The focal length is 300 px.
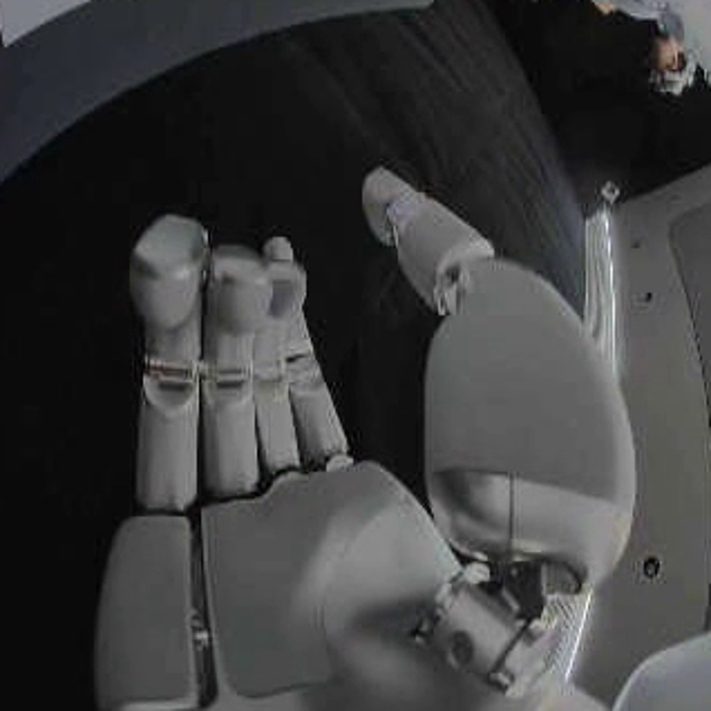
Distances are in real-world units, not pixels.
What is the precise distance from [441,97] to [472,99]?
0.34 m

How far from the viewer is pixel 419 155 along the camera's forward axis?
951 mm

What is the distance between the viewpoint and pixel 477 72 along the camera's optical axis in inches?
52.46

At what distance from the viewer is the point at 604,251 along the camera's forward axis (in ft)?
7.58

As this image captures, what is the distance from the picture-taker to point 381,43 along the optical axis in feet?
2.84

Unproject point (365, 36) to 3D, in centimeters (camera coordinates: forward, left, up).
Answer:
(82.0, -3.9, 90.4)

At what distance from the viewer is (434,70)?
42.01 inches

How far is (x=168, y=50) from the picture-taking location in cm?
18.7

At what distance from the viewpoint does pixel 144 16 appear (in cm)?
13.5

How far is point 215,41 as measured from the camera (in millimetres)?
228

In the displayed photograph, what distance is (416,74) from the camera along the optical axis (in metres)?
0.98

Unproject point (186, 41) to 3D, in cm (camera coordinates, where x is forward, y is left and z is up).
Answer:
(19.6, 16.8, 23.7)

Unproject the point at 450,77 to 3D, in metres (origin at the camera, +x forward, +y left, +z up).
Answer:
(1.142, -0.471, 1.057)

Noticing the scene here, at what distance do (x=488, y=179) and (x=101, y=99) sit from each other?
1.48 meters
